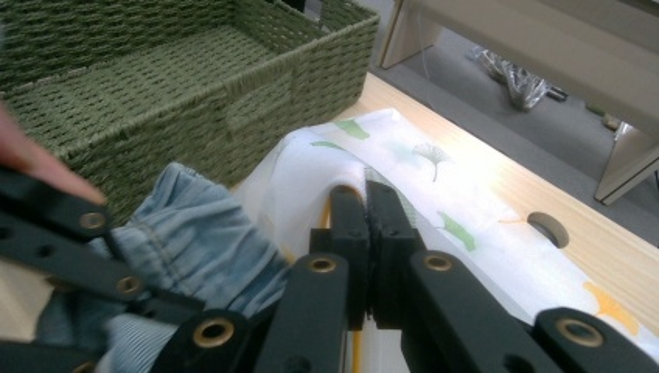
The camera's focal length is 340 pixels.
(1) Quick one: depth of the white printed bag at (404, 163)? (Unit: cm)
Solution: about 40.7 centimeters
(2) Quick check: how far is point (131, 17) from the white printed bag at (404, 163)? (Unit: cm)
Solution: about 38.4 centimeters
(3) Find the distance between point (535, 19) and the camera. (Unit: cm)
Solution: about 130.0 centimeters
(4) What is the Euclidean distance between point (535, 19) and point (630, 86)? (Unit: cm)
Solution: about 41.6 centimeters
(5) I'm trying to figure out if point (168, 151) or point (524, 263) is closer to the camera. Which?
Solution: point (168, 151)
